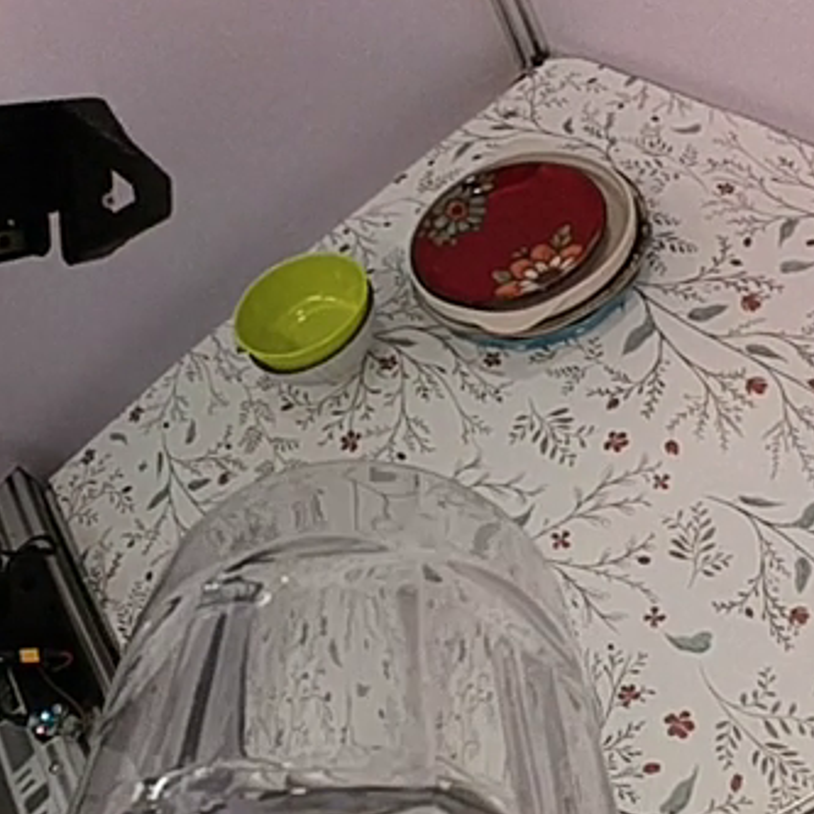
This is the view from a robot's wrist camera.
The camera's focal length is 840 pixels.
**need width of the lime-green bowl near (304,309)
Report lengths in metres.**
0.104 m

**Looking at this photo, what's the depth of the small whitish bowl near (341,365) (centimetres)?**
63.9 cm

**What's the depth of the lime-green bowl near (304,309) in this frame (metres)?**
0.683 m

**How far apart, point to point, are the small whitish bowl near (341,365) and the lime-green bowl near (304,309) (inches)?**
2.9 in

